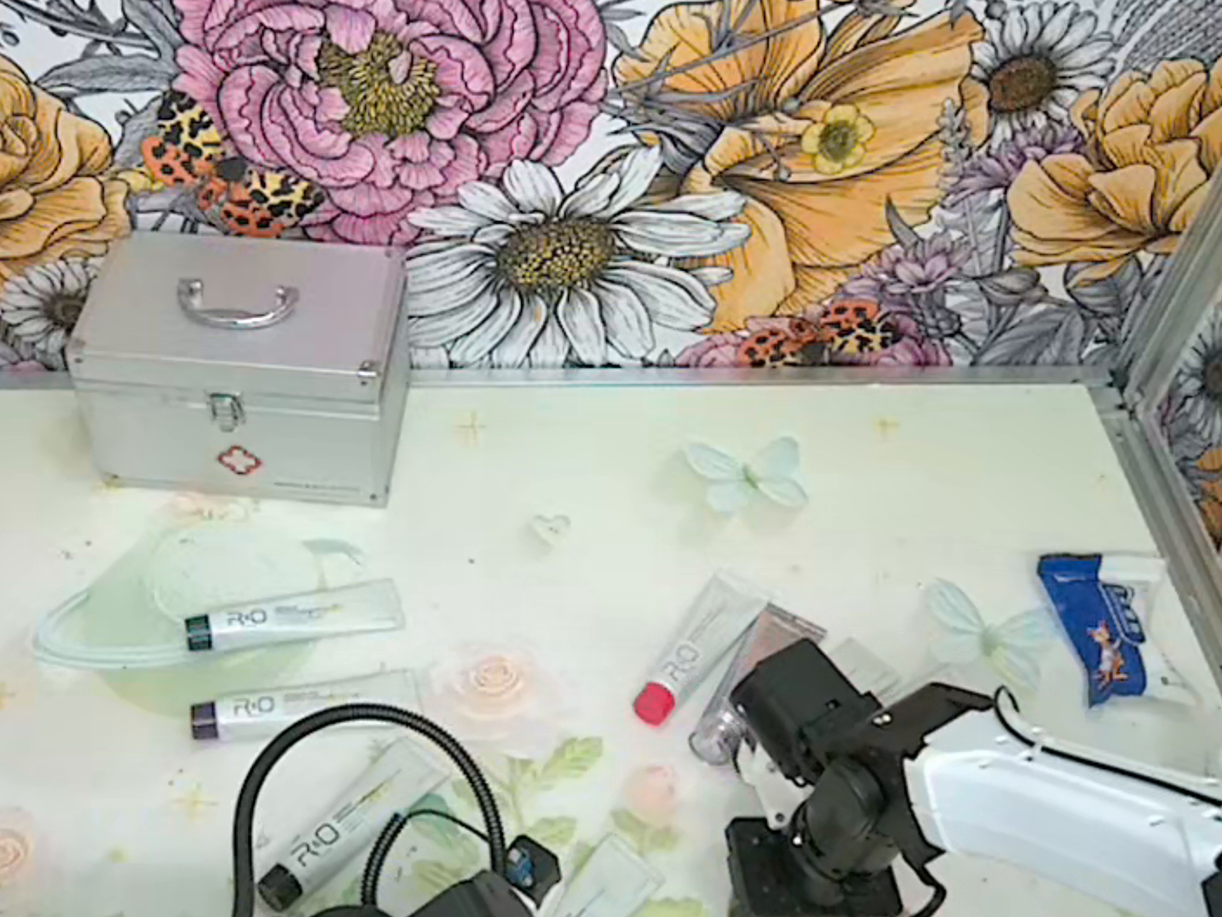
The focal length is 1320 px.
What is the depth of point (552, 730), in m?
1.001
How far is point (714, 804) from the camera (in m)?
0.958
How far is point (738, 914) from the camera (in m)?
0.808
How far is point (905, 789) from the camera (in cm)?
65.1
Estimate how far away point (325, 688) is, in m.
1.009
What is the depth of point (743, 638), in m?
1.048
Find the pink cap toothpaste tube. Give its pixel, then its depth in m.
(726, 610), 1.066 m
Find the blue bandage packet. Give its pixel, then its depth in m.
(1106, 631), 1.019 m
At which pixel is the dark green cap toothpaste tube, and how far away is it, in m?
(323, 613), 1.054 m
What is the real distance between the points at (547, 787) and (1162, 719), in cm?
47.4
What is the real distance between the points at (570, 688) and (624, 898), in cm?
17.4
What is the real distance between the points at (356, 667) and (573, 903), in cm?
25.5
